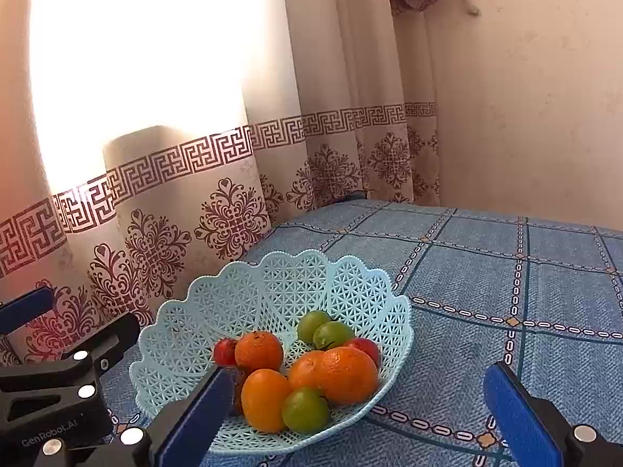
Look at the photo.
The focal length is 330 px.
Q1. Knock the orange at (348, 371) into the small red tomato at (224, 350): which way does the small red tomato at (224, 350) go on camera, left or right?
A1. left

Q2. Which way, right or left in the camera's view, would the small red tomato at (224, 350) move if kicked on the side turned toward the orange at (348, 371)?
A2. left

